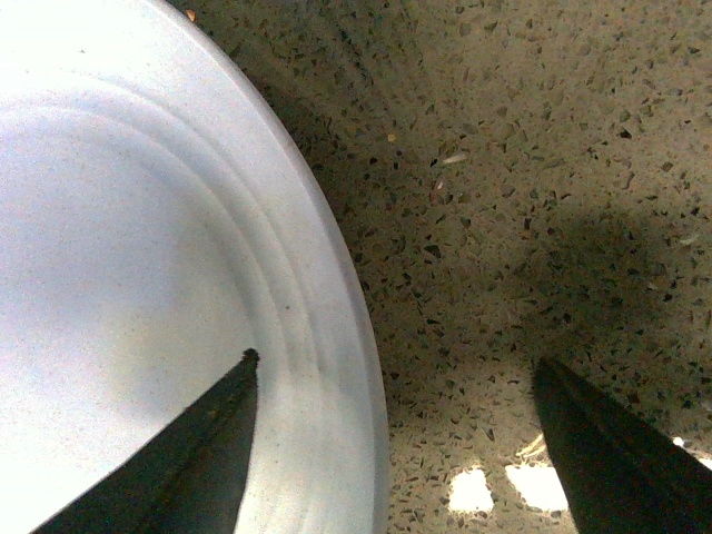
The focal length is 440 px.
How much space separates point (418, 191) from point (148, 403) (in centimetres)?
9.0

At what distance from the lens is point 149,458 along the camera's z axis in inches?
2.65

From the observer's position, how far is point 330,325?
92mm

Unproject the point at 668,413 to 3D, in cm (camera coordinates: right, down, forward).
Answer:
(6.8, 3.1, 9.6)

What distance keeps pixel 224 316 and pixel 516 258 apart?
7.1 centimetres

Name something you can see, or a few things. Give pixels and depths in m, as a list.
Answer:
- pale plate (134, 279): 0.116 m

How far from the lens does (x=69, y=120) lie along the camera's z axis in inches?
4.61

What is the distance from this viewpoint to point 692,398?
0.311 feet

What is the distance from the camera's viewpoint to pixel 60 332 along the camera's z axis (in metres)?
0.12

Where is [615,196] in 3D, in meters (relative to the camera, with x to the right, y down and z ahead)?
(0.056, -0.017, 0.096)

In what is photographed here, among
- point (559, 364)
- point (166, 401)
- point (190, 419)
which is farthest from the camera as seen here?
point (166, 401)

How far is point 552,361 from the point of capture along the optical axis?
0.316 ft

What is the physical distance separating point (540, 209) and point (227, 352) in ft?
0.27

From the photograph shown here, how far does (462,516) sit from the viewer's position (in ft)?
0.36

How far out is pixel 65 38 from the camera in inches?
4.13

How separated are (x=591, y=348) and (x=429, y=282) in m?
0.04

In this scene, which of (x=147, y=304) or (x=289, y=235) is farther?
(x=147, y=304)

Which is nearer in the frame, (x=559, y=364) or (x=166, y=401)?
(x=559, y=364)
